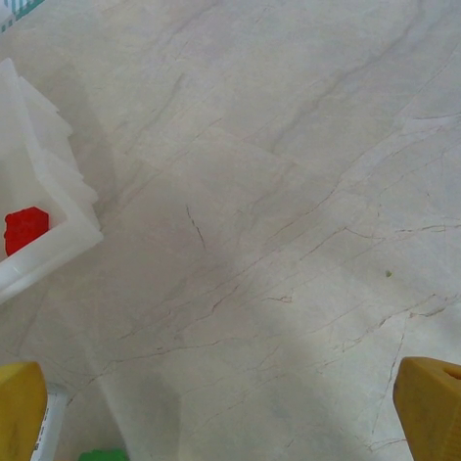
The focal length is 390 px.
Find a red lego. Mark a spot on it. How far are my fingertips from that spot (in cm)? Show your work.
Where the fingertips would meet: at (218, 381), depth ~ 9.3 cm
Red lego: at (26, 224), depth ~ 34.0 cm
Forward = object depth - fingertip depth = 34.0 - 9.3 = 24.7 cm
Right of the fingertips ~ -16.7 cm
Down from the fingertips ~ -4.5 cm
Total distance = sqrt(forward**2 + right**2 + down**2) = sqrt(24.7**2 + (-16.7)**2 + (-4.5)**2) = 30.2 cm
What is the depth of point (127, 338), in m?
0.301
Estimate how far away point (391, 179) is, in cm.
27.0
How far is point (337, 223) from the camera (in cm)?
27.3
